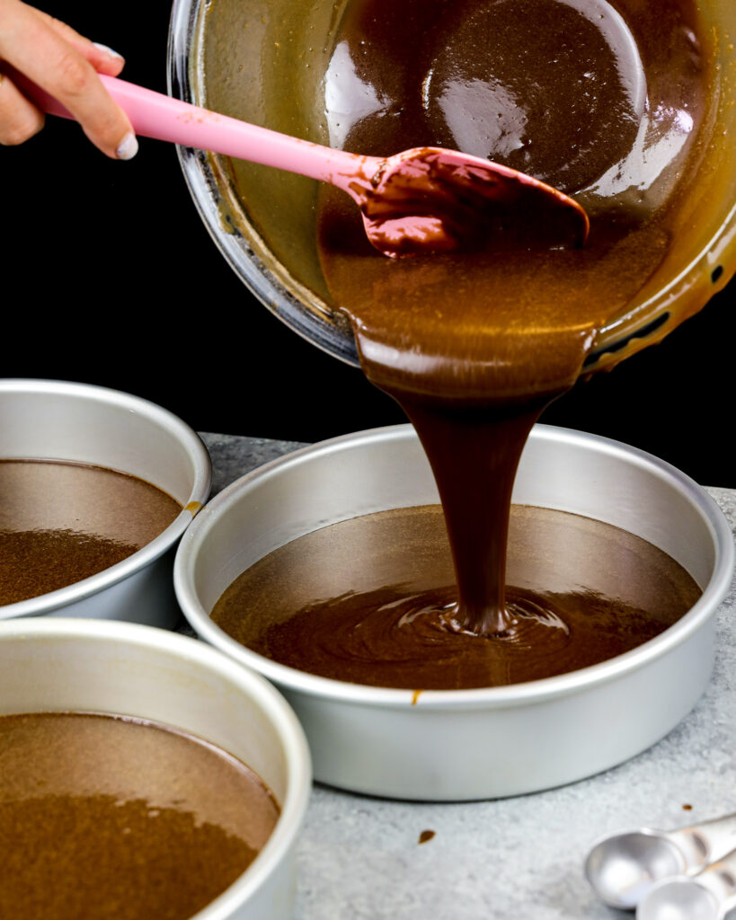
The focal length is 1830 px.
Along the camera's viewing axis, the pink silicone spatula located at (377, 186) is 74 cm out.
